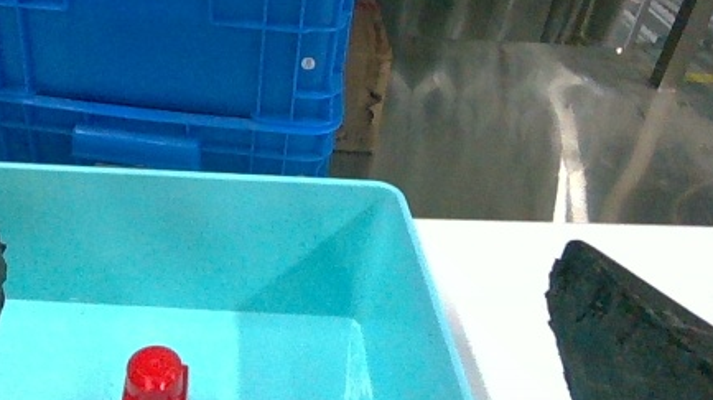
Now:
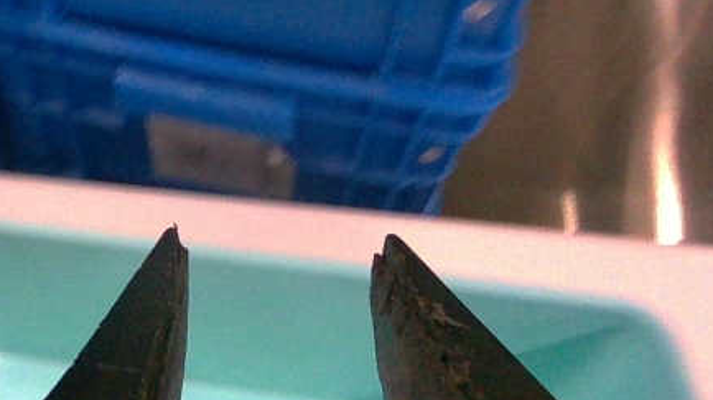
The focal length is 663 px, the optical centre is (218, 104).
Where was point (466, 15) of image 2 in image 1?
[301, 68]
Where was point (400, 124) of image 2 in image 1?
[276, 151]
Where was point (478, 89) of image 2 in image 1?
[320, 120]
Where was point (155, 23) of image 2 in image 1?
[101, 92]
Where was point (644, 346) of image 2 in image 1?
[391, 204]
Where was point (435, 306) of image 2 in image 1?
on the gripper
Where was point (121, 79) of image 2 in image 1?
[77, 133]
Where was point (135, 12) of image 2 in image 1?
[88, 84]
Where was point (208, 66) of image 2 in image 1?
[138, 118]
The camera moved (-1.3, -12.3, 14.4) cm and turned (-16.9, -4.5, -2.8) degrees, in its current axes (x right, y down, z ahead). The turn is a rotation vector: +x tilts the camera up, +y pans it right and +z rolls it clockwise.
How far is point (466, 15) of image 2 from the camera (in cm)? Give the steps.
In image 1: (301, 68)
Lens distortion: small
Corrected for the turn = (301, 68) rotated by (16.9, 4.5, 2.8) degrees = (369, -133)
Disparity in y = -133 - 15 = -148 px
Pixels from centre = -133 - 104 = -237 px
Depth = (focal length × move down - pixels from centre × move ahead) / disparity = (663 × (-12.3) - (-237) × 14.4) / (-148) = (-8154.9 - (-3412.8)) / (-148) = -4742.1 / (-148) = 32.0 cm
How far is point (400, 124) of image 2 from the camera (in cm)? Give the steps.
In image 1: (276, 151)
Lens distortion: small
Corrected for the turn = (276, 151) rotated by (16.9, 4.5, 2.8) degrees = (334, -43)
Disparity in y = -43 - 124 = -167 px
Pixels from centre = -43 - 104 = -147 px
Depth = (focal length × move down - pixels from centre × move ahead) / disparity = (663 × (-12.3) - (-147) × 14.4) / (-167) = (-8154.9 - (-2116.8)) / (-167) = -6038.1 / (-167) = 36.2 cm
